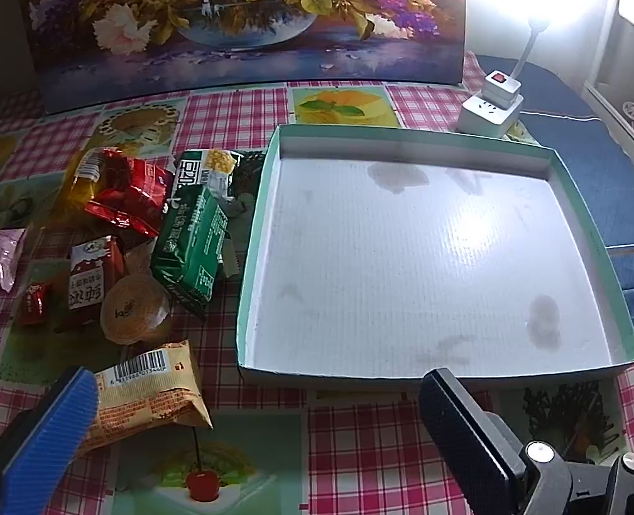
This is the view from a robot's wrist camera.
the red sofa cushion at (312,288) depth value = red sofa cushion not found
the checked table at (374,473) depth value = 0.199 m
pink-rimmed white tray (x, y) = not in this picture
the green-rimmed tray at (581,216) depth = 0.301 m
